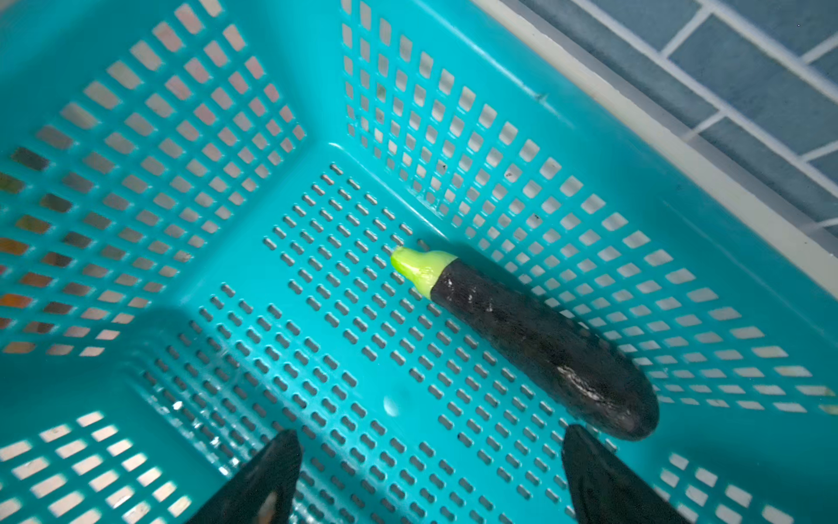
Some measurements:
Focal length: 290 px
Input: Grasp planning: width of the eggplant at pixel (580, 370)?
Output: 1.4 inches
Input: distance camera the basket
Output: 6.2 inches
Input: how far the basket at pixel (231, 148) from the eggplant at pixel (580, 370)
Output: 8.5 inches
